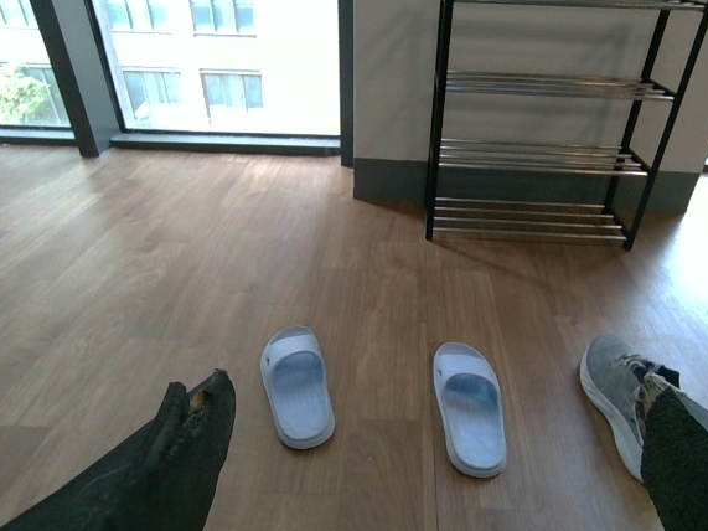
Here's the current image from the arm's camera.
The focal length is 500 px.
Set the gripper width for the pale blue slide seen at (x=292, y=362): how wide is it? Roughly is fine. 9 cm
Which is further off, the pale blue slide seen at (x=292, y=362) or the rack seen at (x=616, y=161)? The rack
